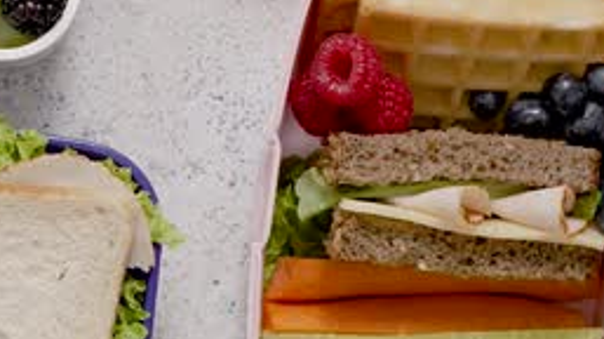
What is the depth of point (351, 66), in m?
0.568
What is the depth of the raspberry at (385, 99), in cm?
57.7
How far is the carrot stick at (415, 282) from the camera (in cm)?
59.6
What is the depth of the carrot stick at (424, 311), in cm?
60.3
